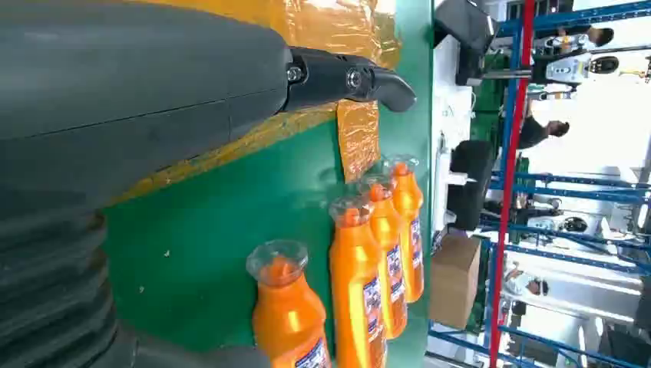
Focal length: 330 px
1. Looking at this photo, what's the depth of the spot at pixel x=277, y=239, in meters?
0.389 meters
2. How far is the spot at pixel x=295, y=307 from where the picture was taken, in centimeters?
33.9 centimeters
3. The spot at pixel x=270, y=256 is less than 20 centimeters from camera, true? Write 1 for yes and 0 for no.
0
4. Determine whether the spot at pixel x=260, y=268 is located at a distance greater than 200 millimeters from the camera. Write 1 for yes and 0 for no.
1
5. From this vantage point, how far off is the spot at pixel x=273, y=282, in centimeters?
32.8 centimeters
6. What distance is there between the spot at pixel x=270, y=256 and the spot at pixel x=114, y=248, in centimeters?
14.6 centimeters
